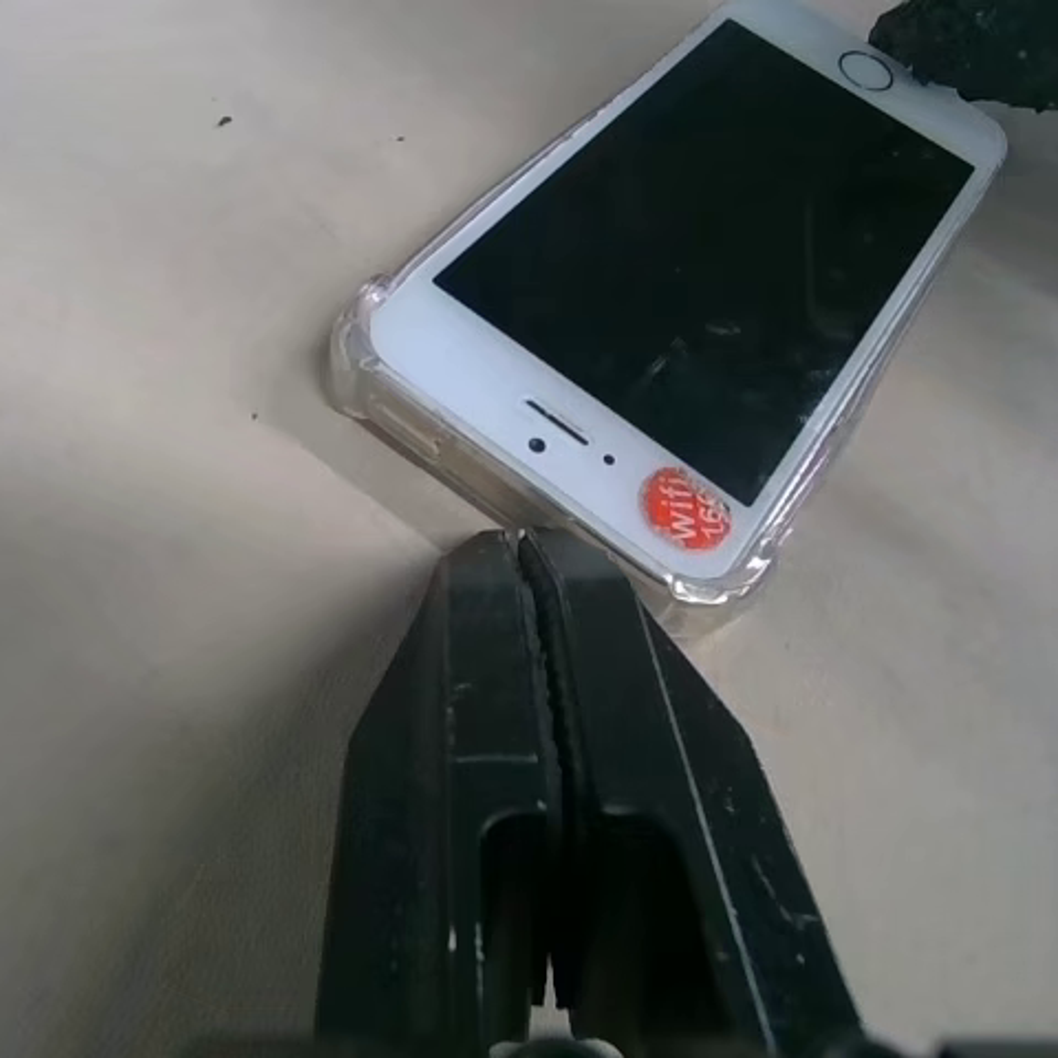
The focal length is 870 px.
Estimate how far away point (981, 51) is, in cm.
13.9
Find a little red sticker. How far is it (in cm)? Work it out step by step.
Position in the image: (688, 510)
Edge pixels: (645, 484), (723, 541)
Span in the image = sqrt((723 - 645)^2 + (541 - 484)^2) = 97 px
Actual span: about 1.2 cm
Depth = focal length * actual span / span in the image = 870 * 1.2 / 97 = 10.8 cm
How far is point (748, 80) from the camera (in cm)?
14.5
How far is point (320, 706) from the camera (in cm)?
9.3
